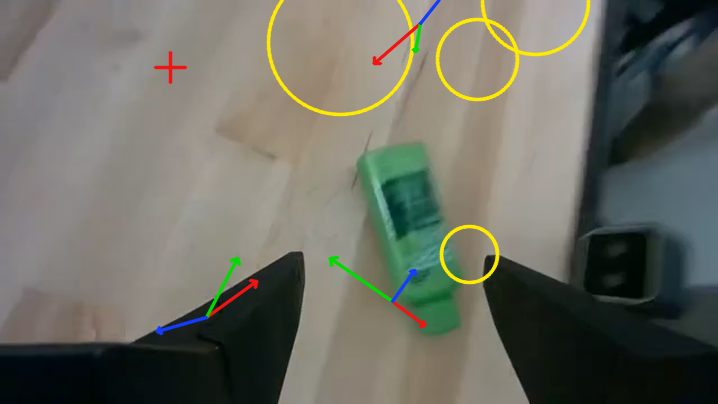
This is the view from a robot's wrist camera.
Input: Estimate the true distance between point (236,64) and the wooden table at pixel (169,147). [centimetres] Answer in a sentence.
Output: A straight line from point (236,64) to the wooden table at pixel (169,147) would be 5.7 cm long.
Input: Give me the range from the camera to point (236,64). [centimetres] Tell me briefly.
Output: Point (236,64) sits 19.6 cm from the camera.
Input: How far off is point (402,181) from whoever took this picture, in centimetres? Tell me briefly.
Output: The distance from the camera to point (402,181) is 18.3 cm.
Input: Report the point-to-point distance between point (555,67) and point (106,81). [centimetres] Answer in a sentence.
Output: Point (106,81) lies at a distance from point (555,67) of about 28.5 cm.
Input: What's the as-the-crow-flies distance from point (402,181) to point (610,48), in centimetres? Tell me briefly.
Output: The distance from point (402,181) to point (610,48) is 23.4 cm.
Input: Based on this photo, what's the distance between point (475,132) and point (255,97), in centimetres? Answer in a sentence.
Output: The segment joining point (475,132) and point (255,97) has a length of 13.6 cm.
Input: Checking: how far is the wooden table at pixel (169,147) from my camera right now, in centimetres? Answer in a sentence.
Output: In this image, the depth of the wooden table at pixel (169,147) is roughly 17.9 cm.
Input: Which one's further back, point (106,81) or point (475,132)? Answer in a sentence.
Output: Seen from the camera, of point (106,81) and point (475,132) the further one is point (475,132).
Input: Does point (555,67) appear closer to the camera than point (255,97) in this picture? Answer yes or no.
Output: no
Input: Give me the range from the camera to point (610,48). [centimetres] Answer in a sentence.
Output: From where the picture was taken, point (610,48) is about 28.6 cm away.
